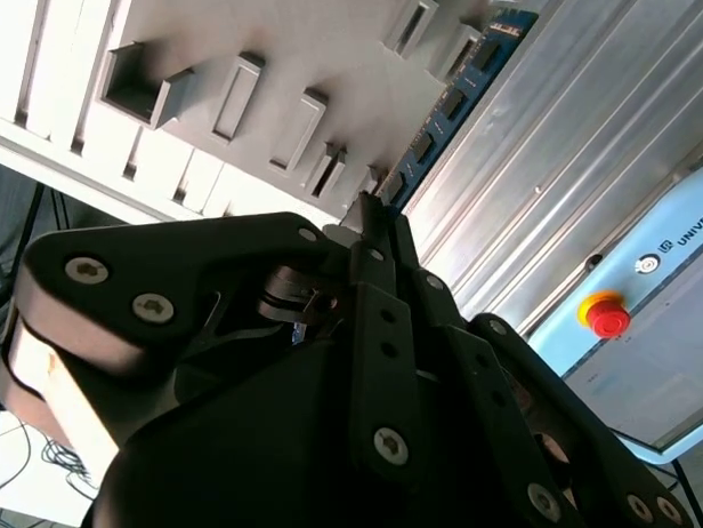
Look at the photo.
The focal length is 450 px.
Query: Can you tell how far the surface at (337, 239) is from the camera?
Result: The camera is 5.3 in from the surface at (337, 239).
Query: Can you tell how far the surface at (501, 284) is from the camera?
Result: The camera is 15.5 in from the surface at (501, 284).
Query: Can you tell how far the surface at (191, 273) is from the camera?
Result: The camera is 3.4 in from the surface at (191, 273).
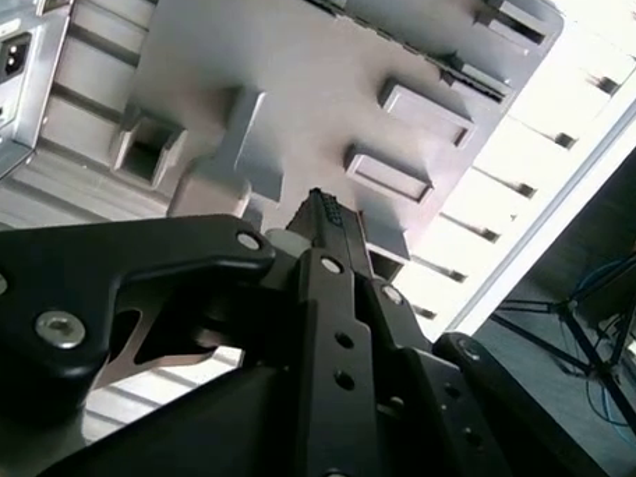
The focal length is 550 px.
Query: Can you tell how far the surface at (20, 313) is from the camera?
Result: The camera is 2.8 in from the surface at (20, 313).
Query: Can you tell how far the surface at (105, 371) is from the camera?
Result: The camera is 3.7 in from the surface at (105, 371).
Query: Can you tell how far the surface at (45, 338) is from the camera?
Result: The camera is 2.8 in from the surface at (45, 338).
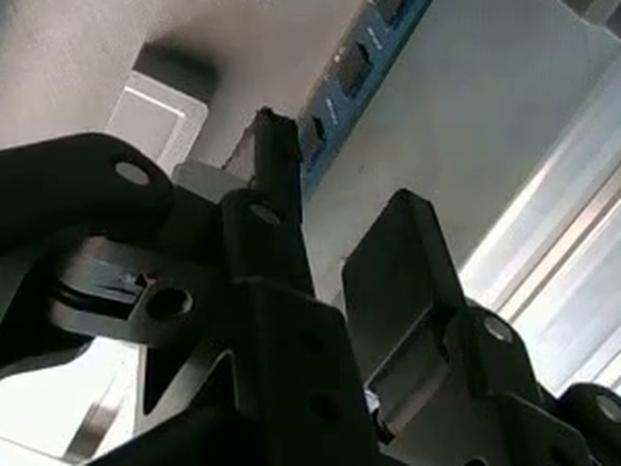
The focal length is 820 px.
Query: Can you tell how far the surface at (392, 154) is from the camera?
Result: The camera is 7.3 in from the surface at (392, 154).
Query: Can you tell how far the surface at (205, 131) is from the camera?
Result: The camera is 7.1 in from the surface at (205, 131).
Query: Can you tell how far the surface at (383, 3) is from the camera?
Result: The camera is 6.0 in from the surface at (383, 3).
